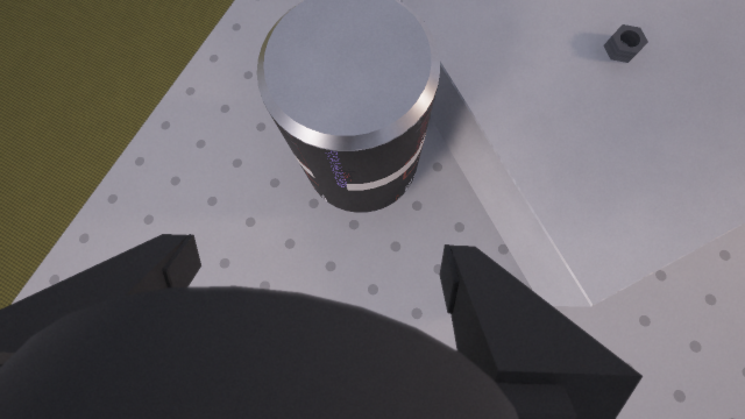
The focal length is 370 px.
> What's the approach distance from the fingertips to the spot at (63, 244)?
about 11.3 cm
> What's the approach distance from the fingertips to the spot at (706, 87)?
about 12.3 cm
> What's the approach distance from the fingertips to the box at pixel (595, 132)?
about 10.6 cm
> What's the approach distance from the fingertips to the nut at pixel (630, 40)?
about 14.0 cm
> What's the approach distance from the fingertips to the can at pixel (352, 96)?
about 6.2 cm
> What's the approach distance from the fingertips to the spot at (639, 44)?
about 13.1 cm
